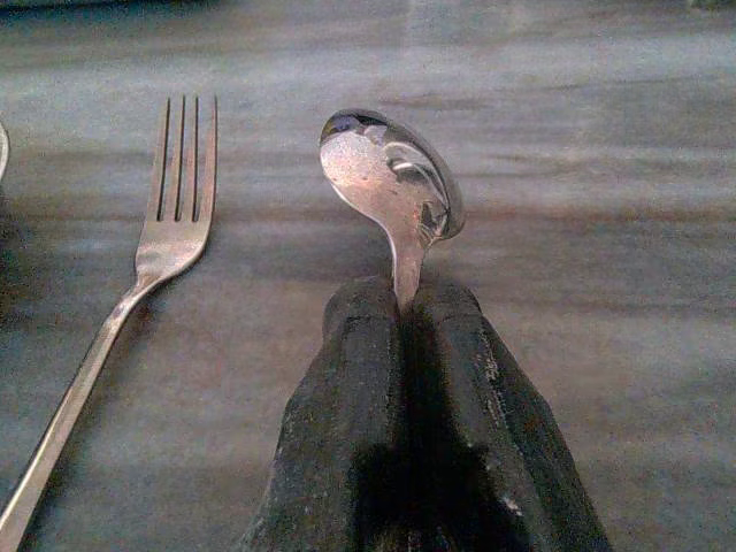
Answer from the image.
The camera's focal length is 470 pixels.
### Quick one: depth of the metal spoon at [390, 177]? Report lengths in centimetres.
12.2 centimetres

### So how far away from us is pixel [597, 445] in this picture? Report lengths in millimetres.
87 millimetres

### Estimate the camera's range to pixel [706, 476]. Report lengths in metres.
0.082 metres

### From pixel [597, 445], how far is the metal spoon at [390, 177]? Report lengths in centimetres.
7.7 centimetres

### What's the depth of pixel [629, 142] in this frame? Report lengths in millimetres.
148 millimetres

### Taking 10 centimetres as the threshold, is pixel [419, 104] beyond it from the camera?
yes

